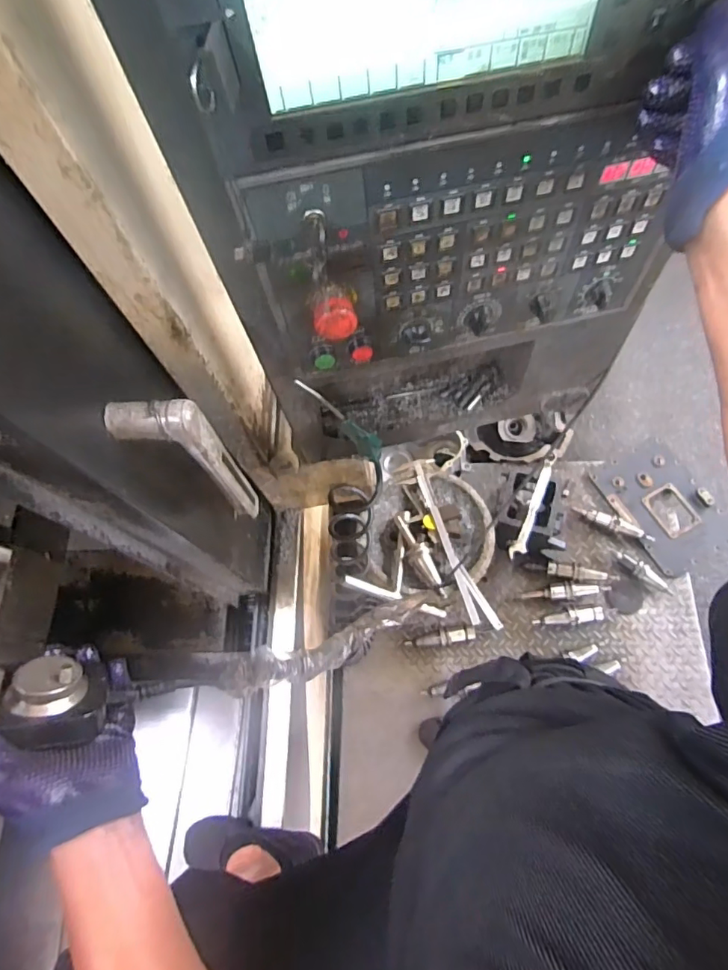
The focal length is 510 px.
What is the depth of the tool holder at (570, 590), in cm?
139.6
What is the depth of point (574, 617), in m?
1.352
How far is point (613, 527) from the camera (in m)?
1.431
